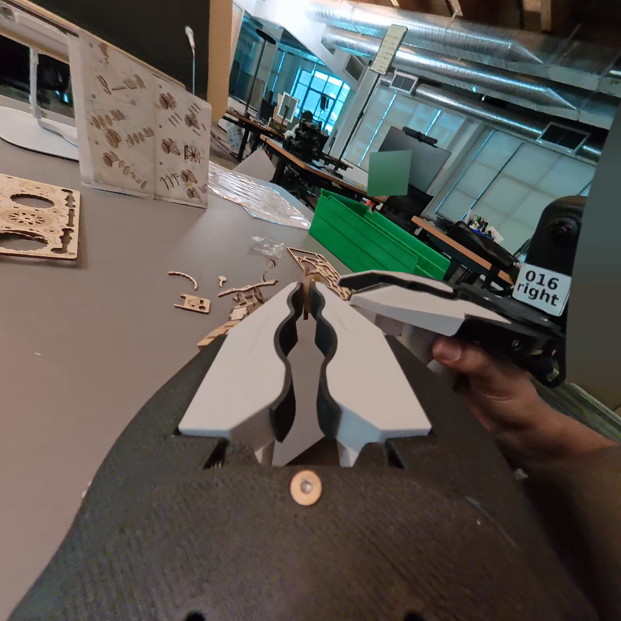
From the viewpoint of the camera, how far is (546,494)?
0.179m

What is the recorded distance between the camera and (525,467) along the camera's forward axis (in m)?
0.209

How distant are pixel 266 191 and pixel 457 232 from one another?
4.141ft

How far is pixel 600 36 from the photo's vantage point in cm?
304.7

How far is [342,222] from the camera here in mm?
564

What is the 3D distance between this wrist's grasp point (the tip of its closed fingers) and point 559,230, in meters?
0.180

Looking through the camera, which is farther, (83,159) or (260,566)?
(83,159)

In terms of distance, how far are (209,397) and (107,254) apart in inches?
11.02

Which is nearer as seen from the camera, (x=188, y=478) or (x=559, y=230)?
(x=188, y=478)

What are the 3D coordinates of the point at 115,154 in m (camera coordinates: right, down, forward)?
(-0.264, -0.212, 0.354)

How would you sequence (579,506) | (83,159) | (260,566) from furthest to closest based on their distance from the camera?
1. (83,159)
2. (579,506)
3. (260,566)

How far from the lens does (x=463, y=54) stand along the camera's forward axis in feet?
12.967

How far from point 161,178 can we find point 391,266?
421 millimetres

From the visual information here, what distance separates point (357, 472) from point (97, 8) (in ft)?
1.834

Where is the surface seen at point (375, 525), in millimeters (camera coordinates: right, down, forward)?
(11, 37, 45)

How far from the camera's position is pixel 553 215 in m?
0.183

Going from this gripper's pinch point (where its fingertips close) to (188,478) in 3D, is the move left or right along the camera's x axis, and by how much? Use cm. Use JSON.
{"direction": "left", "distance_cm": 2.4}

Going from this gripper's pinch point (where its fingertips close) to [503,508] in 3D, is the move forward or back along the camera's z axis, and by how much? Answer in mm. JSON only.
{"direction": "back", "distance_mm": 102}

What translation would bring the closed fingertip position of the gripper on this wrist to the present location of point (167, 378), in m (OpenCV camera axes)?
(-0.107, 0.066, 0.043)

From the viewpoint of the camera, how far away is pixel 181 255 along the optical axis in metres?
0.327

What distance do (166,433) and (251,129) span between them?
5023 mm

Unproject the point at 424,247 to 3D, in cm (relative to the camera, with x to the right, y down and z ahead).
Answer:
(28.3, -15.5, 64.6)

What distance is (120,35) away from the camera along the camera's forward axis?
0.343m

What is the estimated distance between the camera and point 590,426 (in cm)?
253.0

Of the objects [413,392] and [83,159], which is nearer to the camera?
[413,392]

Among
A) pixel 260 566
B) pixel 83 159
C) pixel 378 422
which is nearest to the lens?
pixel 260 566

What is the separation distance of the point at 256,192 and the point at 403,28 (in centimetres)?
265.6
